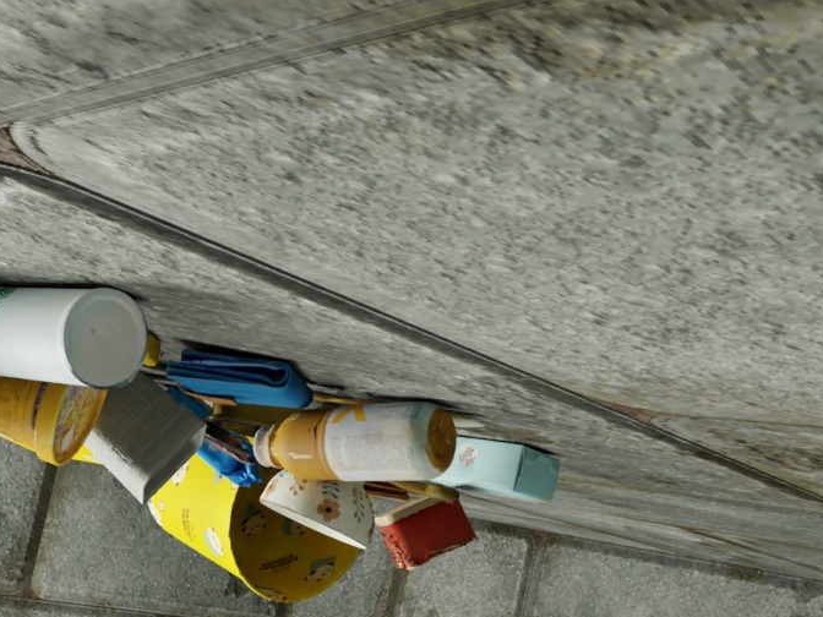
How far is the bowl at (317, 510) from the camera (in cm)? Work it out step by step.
Edge pixels: (267, 483), (374, 526)
True size ~ 11.1 cm
Size in pixels = sqrt((374 - 267)**2 + (526 - 483)**2) = 115 px
Focal length ~ 1120 px
Depth = focal length * true size / size in pixels = 1120 * 11.1 / 115 = 108.1 cm
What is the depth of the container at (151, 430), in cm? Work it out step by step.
Edge pixels: (107, 390), (183, 464)
True size ~ 10.6 cm
Size in pixels = sqrt((183 - 107)**2 + (464 - 390)**2) = 106 px
Depth = focal length * true size / size in pixels = 1120 * 10.6 / 106 = 112.0 cm
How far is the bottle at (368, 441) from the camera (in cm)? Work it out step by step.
Edge pixels: (254, 442), (457, 438)
True size ~ 18.0 cm
Size in pixels = sqrt((457 - 254)**2 + (442 - 438)**2) = 203 px
Depth = focal length * true size / size in pixels = 1120 * 18.0 / 203 = 99.3 cm
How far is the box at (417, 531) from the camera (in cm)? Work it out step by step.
Edge pixels: (402, 482), (436, 557)
True size ~ 9.0 cm
Size in pixels = sqrt((436 - 402)**2 + (557 - 482)**2) = 82 px
Depth = focal length * true size / size in pixels = 1120 * 9.0 / 82 = 122.9 cm
